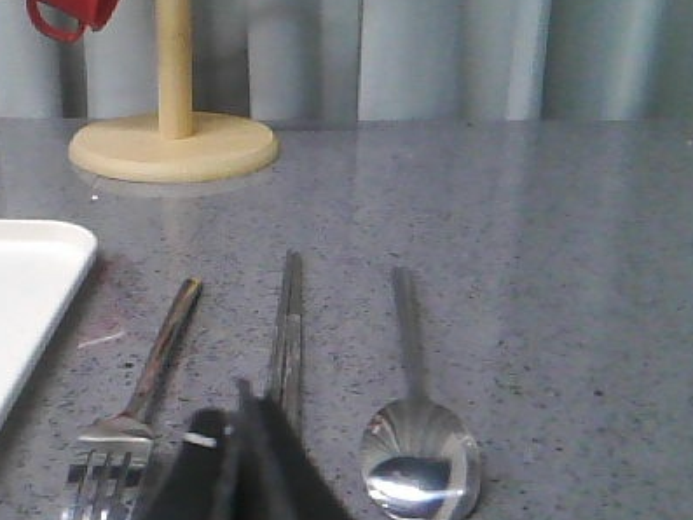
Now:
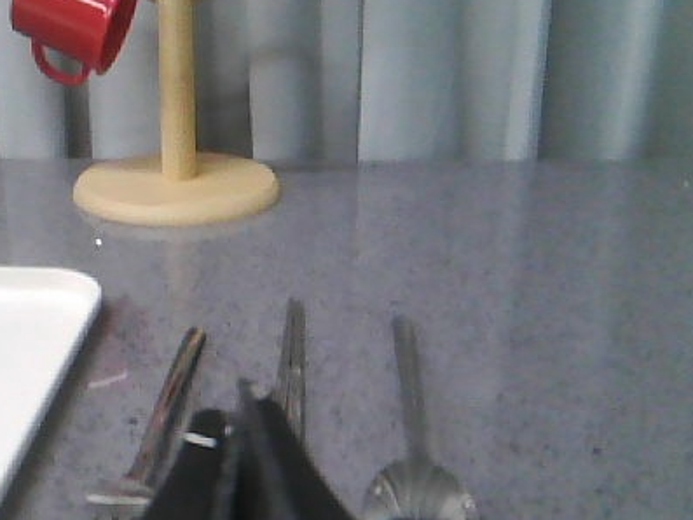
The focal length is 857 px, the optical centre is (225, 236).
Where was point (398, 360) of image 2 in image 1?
[398, 308]
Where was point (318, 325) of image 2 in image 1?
[316, 276]
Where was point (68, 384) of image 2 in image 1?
[63, 331]
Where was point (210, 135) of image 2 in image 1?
[207, 95]
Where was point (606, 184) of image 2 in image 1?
[608, 144]
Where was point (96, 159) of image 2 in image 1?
[92, 119]
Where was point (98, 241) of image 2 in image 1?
[94, 197]
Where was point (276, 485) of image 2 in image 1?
on the gripper
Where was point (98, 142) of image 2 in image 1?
[94, 102]
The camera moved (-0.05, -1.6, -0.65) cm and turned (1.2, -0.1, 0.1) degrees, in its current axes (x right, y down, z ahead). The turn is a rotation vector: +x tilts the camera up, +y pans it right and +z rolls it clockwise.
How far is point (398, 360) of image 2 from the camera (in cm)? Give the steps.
In image 1: (398, 308)
Lens distortion: small
Corrected for the turn = (398, 308) rotated by (-1.2, 0.1, -0.1) degrees = (400, 326)
Shift in y = 326 - 360 = -34 px
Pixels from centre = 326 - 236 = 90 px
Depth = (focal length * move down - pixels from centre * move ahead) / shift = (857 * (-1.6) - 90 * (-0.65)) / (-34) = (-1371.2 - (-58.5)) / (-34) = -1312.7 / (-34) = 38.6 cm
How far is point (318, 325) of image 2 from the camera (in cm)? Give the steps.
In image 1: (316, 276)
Lens distortion: small
Corrected for the turn = (316, 276) rotated by (-1.2, 0.1, -0.1) degrees = (318, 294)
Shift in y = 294 - 325 = -31 px
Pixels from centre = 294 - 236 = 58 px
Depth = (focal length * move down - pixels from centre * move ahead) / shift = (857 * (-1.6) - 58 * (-0.65)) / (-31) = (-1371.2 - (-37.7)) / (-31) = -1333.5 / (-31) = 43.0 cm
